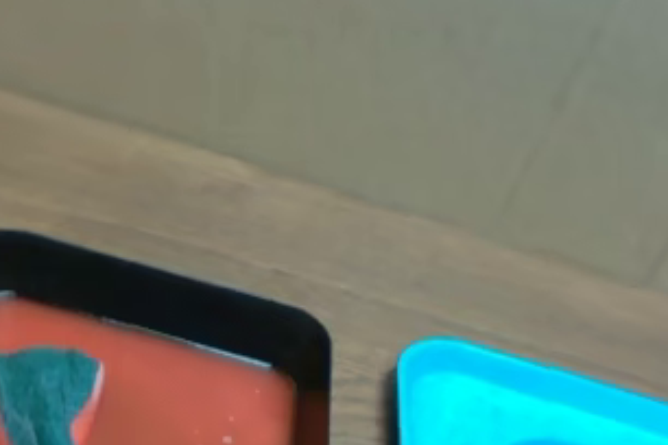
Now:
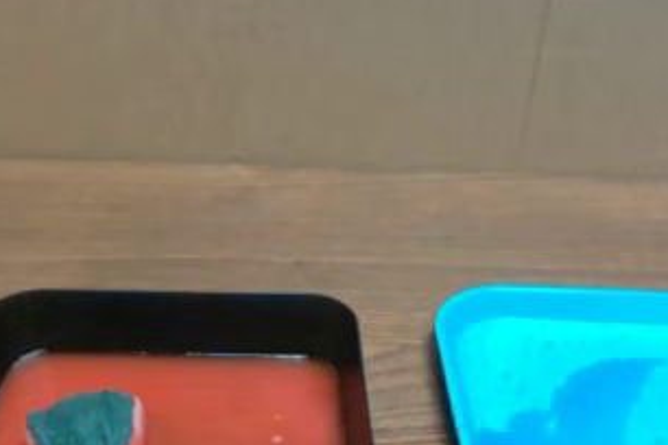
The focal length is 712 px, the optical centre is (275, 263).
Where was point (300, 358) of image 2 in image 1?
[263, 366]
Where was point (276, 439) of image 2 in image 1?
[226, 439]
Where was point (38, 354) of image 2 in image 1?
[6, 295]
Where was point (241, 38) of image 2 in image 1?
[271, 39]
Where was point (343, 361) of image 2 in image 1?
[307, 379]
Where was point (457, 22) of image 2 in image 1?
[478, 84]
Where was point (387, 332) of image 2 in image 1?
[348, 360]
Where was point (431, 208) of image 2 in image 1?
[409, 252]
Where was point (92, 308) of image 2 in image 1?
[74, 265]
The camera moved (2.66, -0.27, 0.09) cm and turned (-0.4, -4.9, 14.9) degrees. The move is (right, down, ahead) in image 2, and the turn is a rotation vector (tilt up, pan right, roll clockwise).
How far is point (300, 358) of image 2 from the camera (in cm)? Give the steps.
In image 1: (263, 366)
Lens distortion: small
With the camera's turn undone = (263, 366) rotated by (0.4, 4.9, -14.9) degrees = (350, 353)
Shift in x = 350 - 300 = 50 px
Pixels from centre = 350 - 275 = 75 px
Depth = (focal length * move right - pixels from centre * move ahead) / shift = (712 * 2.66 - 75 * 0.09) / 50 = (1893.92 - 6.75) / 50 = 1887.17 / 50 = 37.7 cm
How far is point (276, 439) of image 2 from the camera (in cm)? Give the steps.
In image 1: (226, 439)
Lens distortion: small
With the camera's turn undone = (226, 439) rotated by (0.4, 4.9, -14.9) degrees = (332, 433)
Shift in x = 332 - 276 = 56 px
Pixels from centre = 332 - 275 = 57 px
Depth = (focal length * move right - pixels from centre * move ahead) / shift = (712 * 2.66 - 57 * 0.09) / 56 = (1893.92 - 5.13) / 56 = 1888.79 / 56 = 33.7 cm
